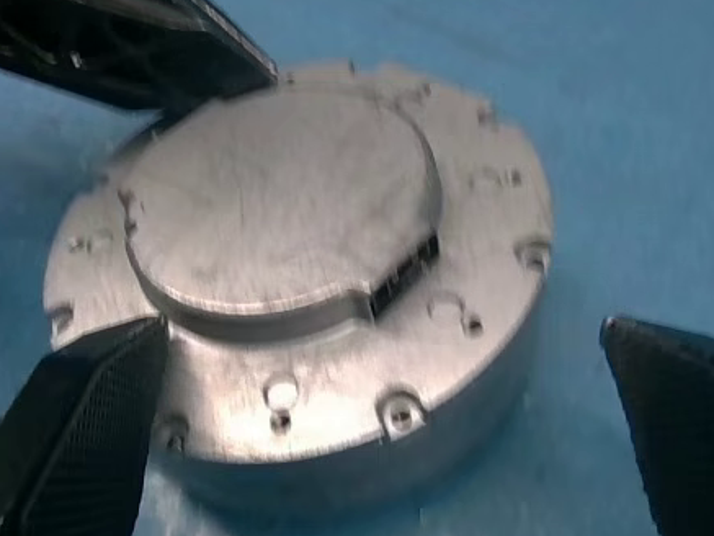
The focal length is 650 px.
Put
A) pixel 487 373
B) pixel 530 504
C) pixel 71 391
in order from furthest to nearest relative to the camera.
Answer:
pixel 530 504, pixel 487 373, pixel 71 391

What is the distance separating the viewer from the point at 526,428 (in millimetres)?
129

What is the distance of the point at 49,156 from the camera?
188 mm

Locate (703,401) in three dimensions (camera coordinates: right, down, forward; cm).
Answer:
(4.0, 1.5, 7.7)

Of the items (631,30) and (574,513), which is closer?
(574,513)

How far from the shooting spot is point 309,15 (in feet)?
0.73

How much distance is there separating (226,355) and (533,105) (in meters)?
0.12

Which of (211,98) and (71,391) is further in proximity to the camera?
(211,98)

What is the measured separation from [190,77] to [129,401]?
7.4 centimetres

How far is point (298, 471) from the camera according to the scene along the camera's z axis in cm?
9.5

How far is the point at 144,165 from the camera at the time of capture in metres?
0.12

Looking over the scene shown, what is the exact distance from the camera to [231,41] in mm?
127

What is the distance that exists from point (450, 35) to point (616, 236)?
0.09 meters

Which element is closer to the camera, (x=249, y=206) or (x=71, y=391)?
(x=71, y=391)

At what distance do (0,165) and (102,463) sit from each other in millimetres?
149

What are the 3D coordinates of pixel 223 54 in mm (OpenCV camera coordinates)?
(-27, -43, 128)

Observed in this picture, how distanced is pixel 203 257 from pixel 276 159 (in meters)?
0.02

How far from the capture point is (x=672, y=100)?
0.18 meters

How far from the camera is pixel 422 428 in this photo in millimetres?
96

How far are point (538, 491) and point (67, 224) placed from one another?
0.10 meters

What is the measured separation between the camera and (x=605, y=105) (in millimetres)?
184

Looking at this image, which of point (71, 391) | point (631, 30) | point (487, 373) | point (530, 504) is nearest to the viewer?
point (71, 391)

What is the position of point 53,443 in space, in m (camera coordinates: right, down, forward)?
(-0.031, 0.018, 0.063)
